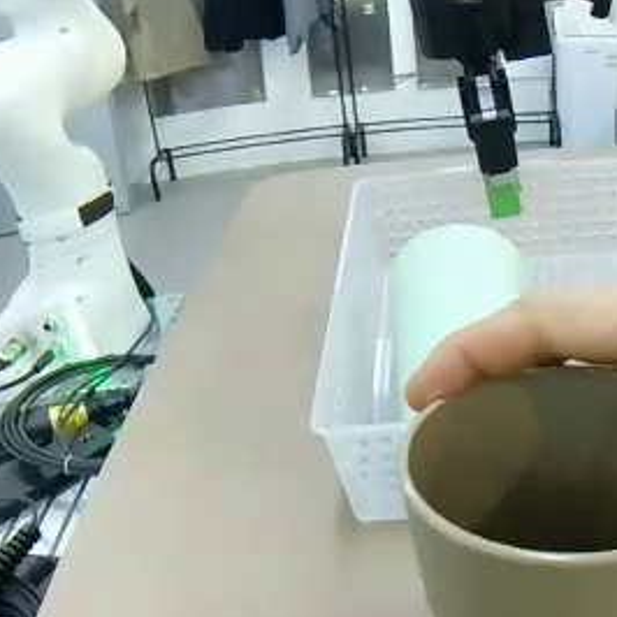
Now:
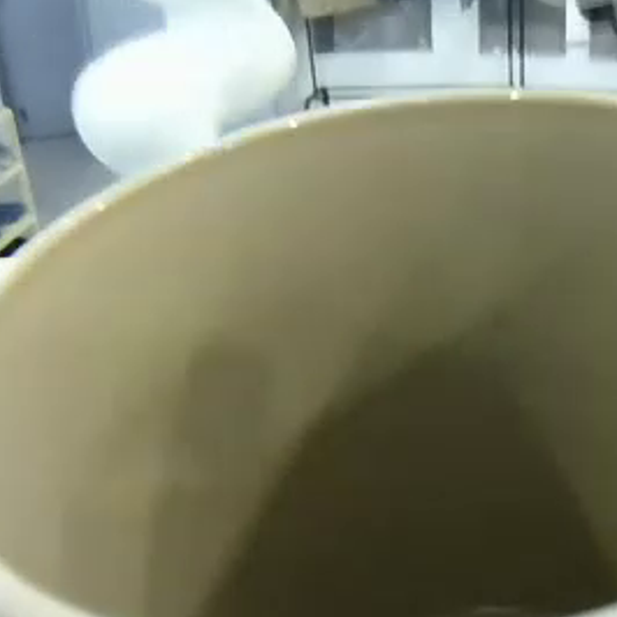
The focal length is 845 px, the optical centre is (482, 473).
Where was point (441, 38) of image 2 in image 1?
[274, 86]
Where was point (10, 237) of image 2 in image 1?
out of view
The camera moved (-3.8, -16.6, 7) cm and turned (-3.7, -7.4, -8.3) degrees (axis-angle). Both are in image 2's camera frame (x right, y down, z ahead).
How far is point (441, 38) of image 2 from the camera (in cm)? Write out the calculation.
Match in image 1: (274, 86)
Lens distortion: too large to triangulate
Depth by eye ≈ 356.6 cm
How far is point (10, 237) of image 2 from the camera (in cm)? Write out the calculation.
Match in image 1: out of view, so can't triangulate
Depth by eye ≈ 285.1 cm
